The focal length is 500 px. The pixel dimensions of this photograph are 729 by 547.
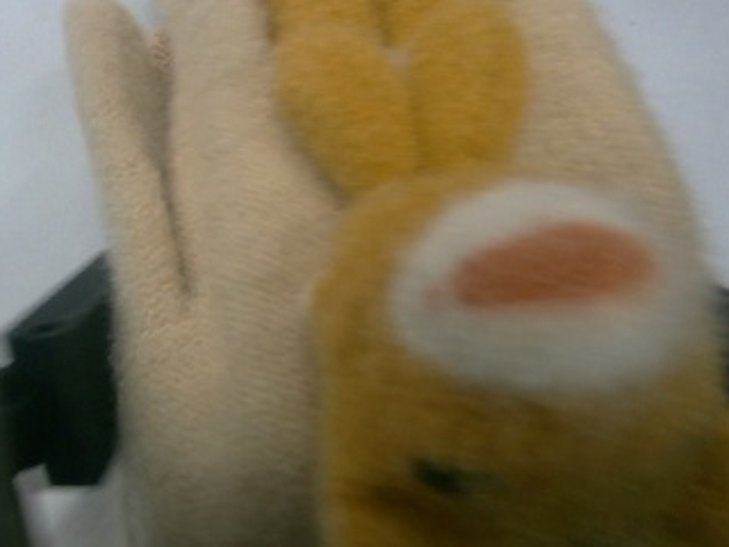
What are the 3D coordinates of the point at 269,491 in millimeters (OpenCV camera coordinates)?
(-14, 31, 71)

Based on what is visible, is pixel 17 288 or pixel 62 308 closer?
pixel 62 308

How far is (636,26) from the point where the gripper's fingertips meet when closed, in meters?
0.096

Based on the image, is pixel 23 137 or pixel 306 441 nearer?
pixel 306 441

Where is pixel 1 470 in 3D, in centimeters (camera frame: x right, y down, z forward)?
(-3.8, 2.1, 5.0)

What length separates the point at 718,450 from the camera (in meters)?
0.061

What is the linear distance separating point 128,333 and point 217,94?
4.3cm

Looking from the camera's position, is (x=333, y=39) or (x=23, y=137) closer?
(x=333, y=39)

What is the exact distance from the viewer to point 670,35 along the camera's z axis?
0.133 metres

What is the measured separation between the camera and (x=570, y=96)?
78mm

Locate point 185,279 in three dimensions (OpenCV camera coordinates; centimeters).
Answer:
(-2.9, 0.1, 7.9)

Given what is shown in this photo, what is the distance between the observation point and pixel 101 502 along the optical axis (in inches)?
3.32

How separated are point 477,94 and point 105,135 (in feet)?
0.205

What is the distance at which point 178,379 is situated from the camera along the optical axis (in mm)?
73

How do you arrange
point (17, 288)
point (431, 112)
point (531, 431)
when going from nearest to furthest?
1. point (531, 431)
2. point (431, 112)
3. point (17, 288)

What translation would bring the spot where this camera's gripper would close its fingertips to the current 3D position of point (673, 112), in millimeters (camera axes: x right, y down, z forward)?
(72, -43, 15)

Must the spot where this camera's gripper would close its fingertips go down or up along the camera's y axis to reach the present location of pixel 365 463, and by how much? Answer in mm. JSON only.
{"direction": "down", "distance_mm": 22}

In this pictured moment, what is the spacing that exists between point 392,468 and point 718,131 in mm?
125

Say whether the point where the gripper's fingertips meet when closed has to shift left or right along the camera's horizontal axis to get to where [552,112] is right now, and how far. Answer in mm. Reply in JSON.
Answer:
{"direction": "right", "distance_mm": 23}

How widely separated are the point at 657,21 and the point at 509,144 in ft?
0.308

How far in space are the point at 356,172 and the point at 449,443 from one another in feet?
0.136

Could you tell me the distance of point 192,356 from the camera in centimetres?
7.4

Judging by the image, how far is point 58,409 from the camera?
2.67 inches

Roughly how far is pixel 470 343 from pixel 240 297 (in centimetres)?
3.6

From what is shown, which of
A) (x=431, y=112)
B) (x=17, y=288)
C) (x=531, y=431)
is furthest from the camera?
(x=17, y=288)

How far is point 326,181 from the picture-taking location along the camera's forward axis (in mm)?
78

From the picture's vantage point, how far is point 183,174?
84mm
